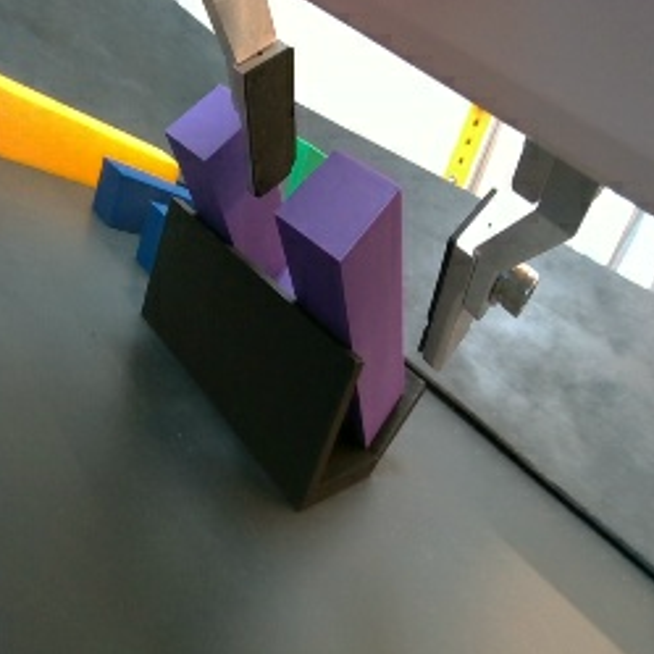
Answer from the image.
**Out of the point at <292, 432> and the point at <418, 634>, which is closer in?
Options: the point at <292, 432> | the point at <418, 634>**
the point at <418, 634>

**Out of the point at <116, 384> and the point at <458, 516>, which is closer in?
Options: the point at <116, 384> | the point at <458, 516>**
the point at <116, 384>

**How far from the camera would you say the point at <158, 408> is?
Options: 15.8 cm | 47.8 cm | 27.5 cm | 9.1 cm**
15.8 cm

